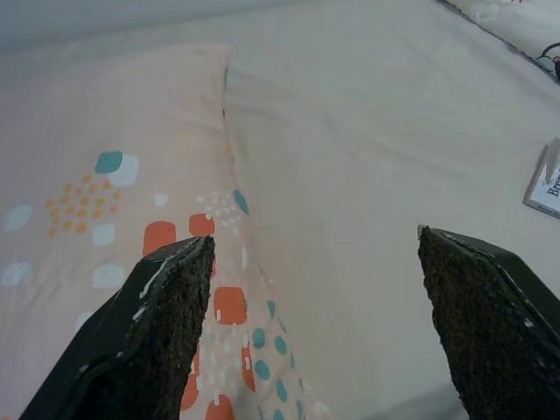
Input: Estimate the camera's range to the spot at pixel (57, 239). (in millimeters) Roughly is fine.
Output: 279
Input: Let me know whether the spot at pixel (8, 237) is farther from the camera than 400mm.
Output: nope
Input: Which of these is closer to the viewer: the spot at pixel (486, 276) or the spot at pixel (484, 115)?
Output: spot at pixel (486, 276)
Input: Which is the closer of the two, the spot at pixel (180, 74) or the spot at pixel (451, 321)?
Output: spot at pixel (451, 321)
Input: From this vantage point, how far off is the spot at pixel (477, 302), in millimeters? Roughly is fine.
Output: 76
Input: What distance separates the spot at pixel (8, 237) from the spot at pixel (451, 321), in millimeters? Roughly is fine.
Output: 333
